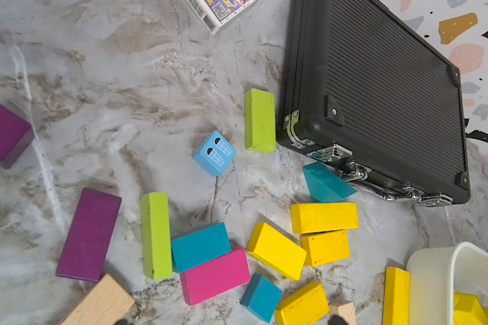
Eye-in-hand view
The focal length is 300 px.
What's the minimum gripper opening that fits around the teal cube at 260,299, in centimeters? Approx. 3.2 centimetres.
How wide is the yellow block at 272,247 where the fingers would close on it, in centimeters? Approx. 3.2 centimetres.
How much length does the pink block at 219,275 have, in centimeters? Approx. 6.1 centimetres.
